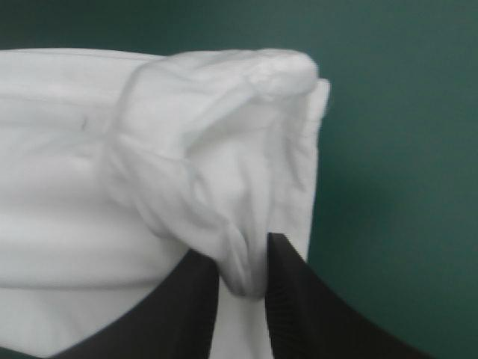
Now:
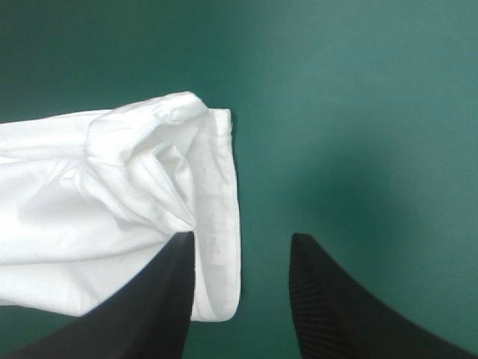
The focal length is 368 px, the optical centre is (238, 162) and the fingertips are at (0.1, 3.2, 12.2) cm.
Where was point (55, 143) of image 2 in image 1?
[25, 94]
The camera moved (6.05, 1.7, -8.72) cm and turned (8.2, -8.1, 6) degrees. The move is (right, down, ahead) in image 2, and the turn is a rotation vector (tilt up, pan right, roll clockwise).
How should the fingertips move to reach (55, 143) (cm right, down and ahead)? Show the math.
In image 1: (25, 94)
Lens distortion: small
Corrected for the turn = (25, 94) rotated by (-8.2, 8.1, -6) degrees = (89, 168)
Parallax in x = 89 - 55 = 34 px
Pixels from centre = 89 - 238 = -149 px
Depth = (focal length * move right - pixels from centre * move ahead) / parallax = (368 * 6.05 - (-149) * (-8.72)) / 34 = (2226.4 - 1299.28) / 34 = 927.12 / 34 = 27.3 cm
Right of the camera: about -13.4 cm
Down from the camera: about -1.4 cm
From the fingertips = (right, down, depth) - fingertips = (-13.4, -1.4, 27.3) - (0.1, 3.2, 12.2) = (-13.5, -4.6, 15.1) cm
Between the fingers? no
